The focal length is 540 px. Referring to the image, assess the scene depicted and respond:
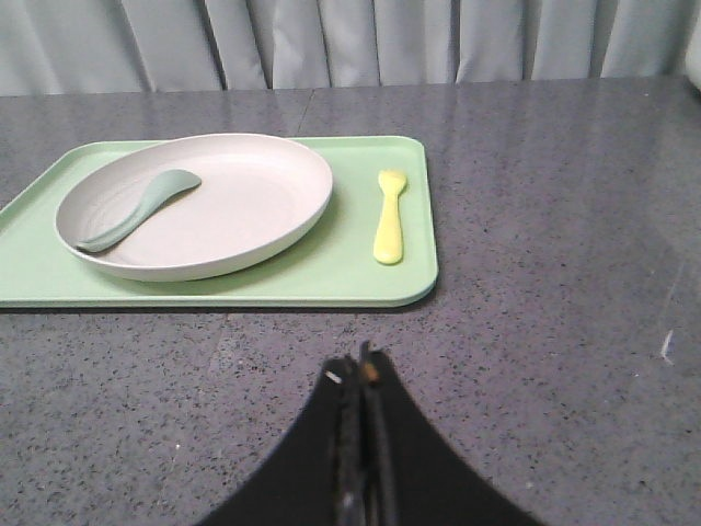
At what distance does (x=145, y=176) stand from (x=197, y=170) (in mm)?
49

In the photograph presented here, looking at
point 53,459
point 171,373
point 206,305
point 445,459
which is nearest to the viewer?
point 445,459

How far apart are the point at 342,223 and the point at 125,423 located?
228 mm

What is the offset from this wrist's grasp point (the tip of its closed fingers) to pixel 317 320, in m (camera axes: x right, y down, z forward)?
(-0.023, 0.015, 0.244)

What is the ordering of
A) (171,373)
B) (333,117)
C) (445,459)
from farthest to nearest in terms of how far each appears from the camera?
(333,117), (171,373), (445,459)

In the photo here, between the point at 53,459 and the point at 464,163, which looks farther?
the point at 464,163

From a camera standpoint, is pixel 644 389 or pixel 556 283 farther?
pixel 556 283

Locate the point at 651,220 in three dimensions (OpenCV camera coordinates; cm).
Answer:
(24.3, -2.4, 43.6)

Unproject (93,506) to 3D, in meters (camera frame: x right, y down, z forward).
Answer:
(-0.122, 0.123, 0.262)

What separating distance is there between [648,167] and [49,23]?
2.483 feet

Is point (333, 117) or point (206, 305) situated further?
point (333, 117)

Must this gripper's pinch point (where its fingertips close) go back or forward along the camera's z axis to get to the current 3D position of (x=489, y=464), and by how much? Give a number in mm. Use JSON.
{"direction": "forward", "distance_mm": 152}

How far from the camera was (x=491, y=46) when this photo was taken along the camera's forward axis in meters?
0.711

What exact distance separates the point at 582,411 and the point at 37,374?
1.049 feet

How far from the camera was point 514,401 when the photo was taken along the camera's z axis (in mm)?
297

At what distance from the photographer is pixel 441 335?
1.121 feet

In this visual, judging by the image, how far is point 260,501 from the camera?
0.066 meters

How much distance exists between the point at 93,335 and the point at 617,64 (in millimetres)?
694

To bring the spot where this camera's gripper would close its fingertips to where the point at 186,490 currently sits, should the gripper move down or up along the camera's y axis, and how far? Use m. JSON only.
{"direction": "down", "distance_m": 0.085}

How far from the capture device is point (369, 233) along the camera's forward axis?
44.1cm

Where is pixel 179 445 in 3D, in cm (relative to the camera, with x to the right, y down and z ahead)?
(-8.9, 10.3, 28.7)

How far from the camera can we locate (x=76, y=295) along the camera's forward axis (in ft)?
1.294

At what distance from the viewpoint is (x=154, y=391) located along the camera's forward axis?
0.318 meters

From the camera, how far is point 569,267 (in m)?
0.392

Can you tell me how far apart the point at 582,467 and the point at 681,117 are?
0.489 metres

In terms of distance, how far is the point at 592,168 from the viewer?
516 millimetres

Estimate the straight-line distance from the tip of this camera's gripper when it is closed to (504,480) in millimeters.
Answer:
179
